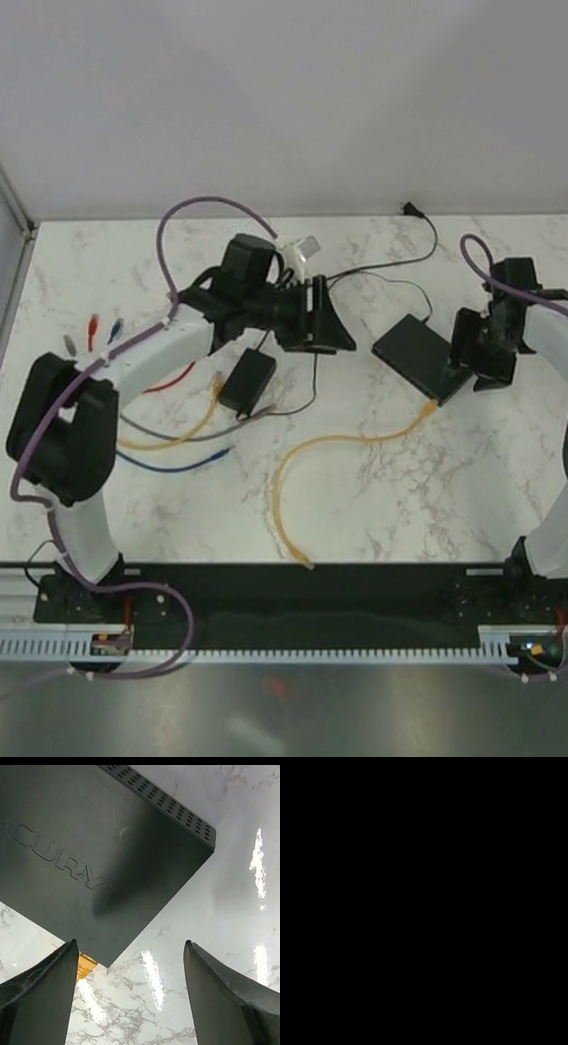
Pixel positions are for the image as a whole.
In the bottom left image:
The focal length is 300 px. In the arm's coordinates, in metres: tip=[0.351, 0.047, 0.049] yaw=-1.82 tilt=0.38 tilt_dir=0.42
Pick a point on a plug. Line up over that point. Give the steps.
Plug: at (86, 966)
Spot straight below the gripper: (136, 931)
Offset right in the picture ≈ -0.037 m
Offset up in the picture ≈ -0.045 m
Picture right, in the arm's axes = (cos(yaw), sin(yaw)) = (cos(-1.82), sin(-1.82)) = (-0.247, -0.969)
Picture up, in the arm's axes = (-sin(yaw), cos(yaw)) = (0.969, -0.247)
Move = offset right × picture right + offset up × picture up = -0.037 × (-0.247, -0.969) + (-0.045) × (0.969, -0.247) = (-0.034, 0.047) m
New position = tip + move = (0.351, 0.047) + (-0.034, 0.047) = (0.317, 0.094) m
Distance to move = √((-0.034)² + 0.047²) = 0.058 m
Already lined up (within 0.02 m)? 0.058 ≥ 0.02, so no
